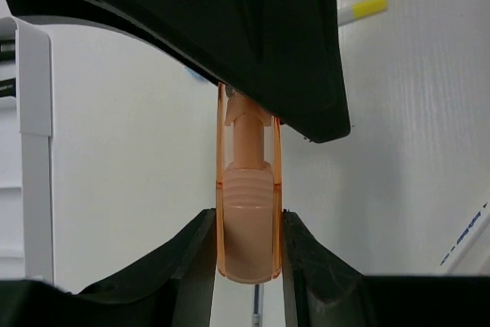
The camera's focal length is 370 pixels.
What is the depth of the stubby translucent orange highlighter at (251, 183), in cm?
13.9
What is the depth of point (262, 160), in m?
0.136
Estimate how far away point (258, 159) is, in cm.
13.6
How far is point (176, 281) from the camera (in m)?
0.079
